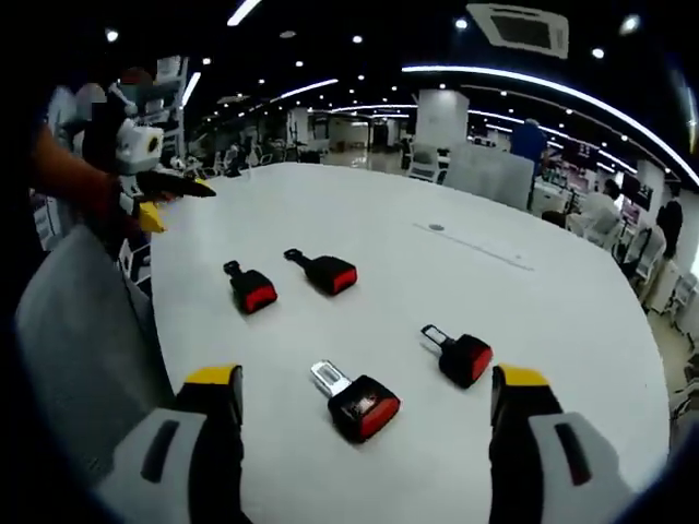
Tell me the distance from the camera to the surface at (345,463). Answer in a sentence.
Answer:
Looking through the camera, the surface at (345,463) is about 0.132 m away.
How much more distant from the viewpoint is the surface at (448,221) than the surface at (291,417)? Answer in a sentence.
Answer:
The depth of the surface at (448,221) exceeds that of the surface at (291,417) by 0.433 m.
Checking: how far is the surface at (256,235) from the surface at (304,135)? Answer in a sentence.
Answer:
The segment joining the surface at (256,235) and the surface at (304,135) has a length of 6.359 m.
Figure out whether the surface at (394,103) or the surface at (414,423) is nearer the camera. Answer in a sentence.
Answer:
In the comparison between the surface at (414,423) and the surface at (394,103), the closer to the camera is the surface at (414,423).
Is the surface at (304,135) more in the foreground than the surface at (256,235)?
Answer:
No.
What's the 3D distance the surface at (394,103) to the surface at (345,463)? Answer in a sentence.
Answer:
The direct distance between the surface at (394,103) and the surface at (345,463) works out to 6.931 m.
